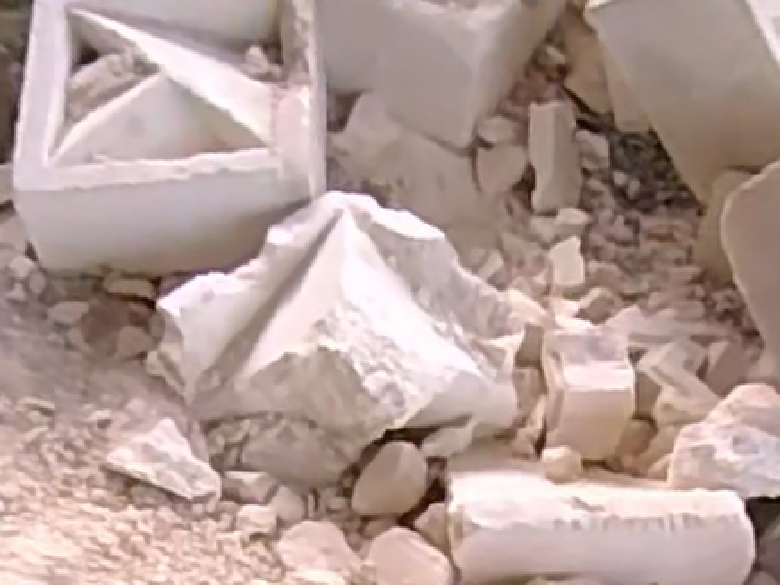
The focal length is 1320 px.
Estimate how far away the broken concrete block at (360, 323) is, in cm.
85.0
